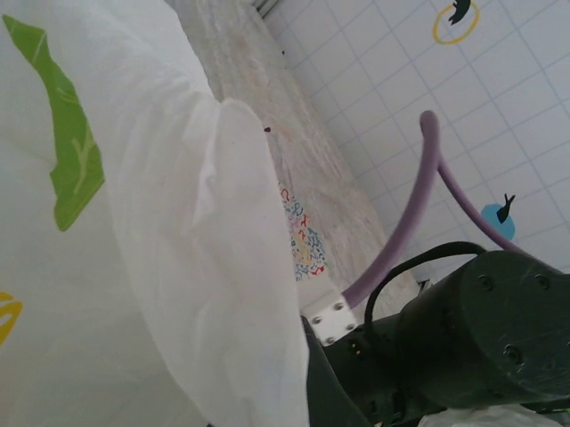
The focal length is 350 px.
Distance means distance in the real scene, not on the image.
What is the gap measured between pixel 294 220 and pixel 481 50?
0.480m

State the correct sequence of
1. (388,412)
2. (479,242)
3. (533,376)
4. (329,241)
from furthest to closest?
(479,242)
(329,241)
(388,412)
(533,376)

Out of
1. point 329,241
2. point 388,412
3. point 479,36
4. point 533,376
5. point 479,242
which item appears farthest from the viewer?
point 479,242

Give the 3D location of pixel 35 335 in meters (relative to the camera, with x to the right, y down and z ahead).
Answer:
(-0.143, 0.070, 0.199)

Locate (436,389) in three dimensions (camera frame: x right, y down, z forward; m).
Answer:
(0.066, 0.075, 0.148)

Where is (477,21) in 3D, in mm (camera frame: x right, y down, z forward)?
(347, -347, 618)

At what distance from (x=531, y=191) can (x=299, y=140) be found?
17.58 inches

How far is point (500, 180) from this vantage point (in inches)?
26.21

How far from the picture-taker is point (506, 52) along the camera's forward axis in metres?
0.611

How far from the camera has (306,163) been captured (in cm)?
60.8

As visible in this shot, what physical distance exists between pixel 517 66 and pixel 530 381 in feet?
2.203

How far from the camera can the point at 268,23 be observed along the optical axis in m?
0.800

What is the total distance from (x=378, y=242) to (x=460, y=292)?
56.5 centimetres

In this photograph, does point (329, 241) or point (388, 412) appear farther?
point (329, 241)

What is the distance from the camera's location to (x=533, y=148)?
62.9cm

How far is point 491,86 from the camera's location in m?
0.634

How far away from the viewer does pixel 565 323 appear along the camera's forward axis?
13.2 cm

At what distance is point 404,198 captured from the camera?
2.482 ft

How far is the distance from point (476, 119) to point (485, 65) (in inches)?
3.77

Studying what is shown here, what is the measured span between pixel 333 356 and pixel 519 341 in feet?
0.270

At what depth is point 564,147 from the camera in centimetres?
60.9

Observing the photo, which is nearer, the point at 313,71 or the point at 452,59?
the point at 452,59
